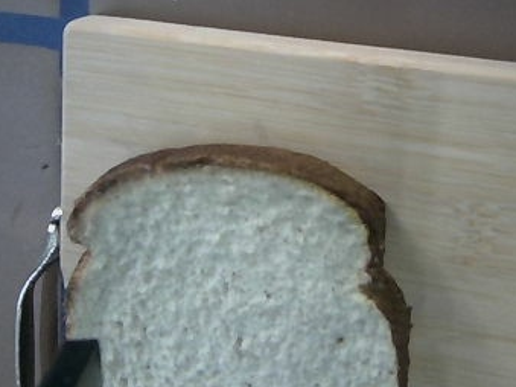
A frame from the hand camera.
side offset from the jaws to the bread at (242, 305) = Left by 1.7 centimetres.
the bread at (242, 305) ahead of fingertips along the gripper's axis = 3.7 centimetres.
